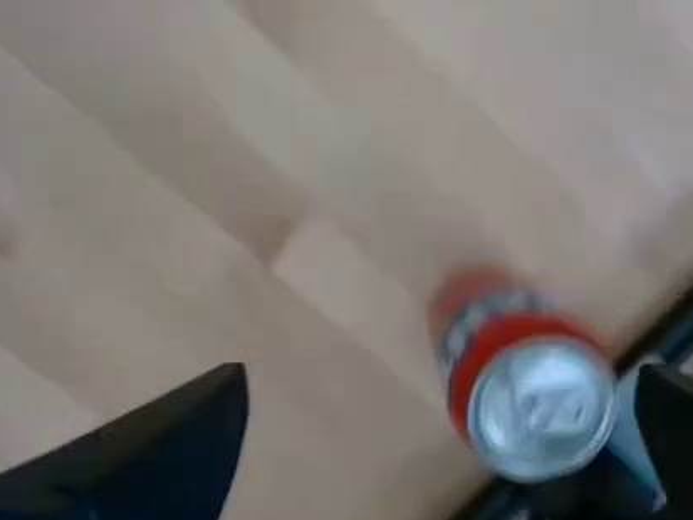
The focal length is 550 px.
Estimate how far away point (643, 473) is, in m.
0.315
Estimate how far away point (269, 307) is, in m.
0.319
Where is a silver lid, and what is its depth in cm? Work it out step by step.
Location: (541, 405)
Edge pixels: (470, 411), (614, 411)
Size in pixels = 614 − 470 = 144 px
Actual size ≈ 5.5 cm
Depth = focal length × actual size / size in pixels = 550 × 5.5 / 144 = 21.0 cm
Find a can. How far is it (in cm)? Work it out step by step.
Location: (522, 359)
Edge pixels: (446, 386), (602, 353)
Size in pixels = √((602 − 446)² + (386 − 353)²) = 159 px
Actual size ≈ 6.0 cm
Depth = focal length × actual size / size in pixels = 550 × 6.0 / 159 = 20.8 cm
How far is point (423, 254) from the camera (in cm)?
31.1
